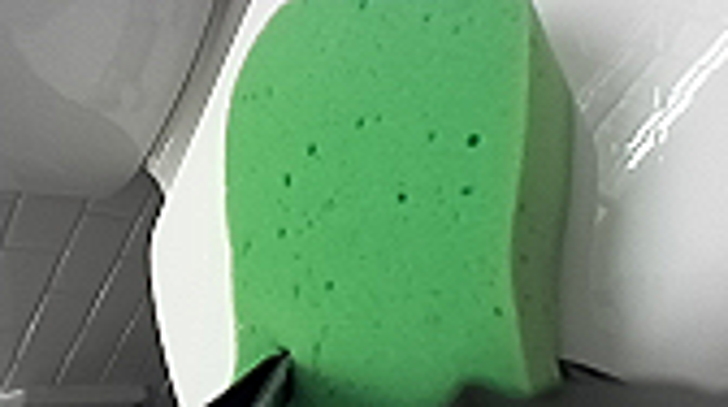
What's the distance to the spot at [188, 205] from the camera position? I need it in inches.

12.2 in

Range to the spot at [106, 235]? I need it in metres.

0.620 m

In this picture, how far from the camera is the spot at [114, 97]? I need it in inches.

11.2 in

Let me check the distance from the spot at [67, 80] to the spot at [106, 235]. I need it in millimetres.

435 mm

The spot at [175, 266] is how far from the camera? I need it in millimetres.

301 mm

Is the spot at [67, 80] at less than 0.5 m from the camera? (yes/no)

Yes

